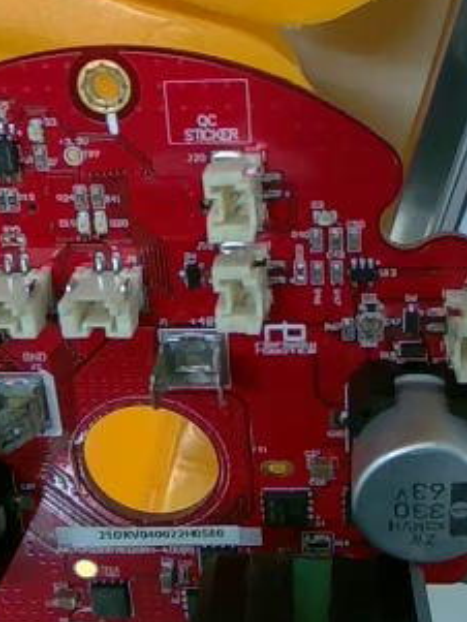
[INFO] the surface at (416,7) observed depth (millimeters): 194
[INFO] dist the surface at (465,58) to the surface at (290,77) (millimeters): 54
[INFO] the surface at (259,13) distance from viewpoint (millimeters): 136
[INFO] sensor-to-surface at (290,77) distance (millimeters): 142
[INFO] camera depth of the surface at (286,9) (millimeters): 135
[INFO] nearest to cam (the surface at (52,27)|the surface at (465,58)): surface at (52,27)
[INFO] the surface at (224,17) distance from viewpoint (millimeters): 140
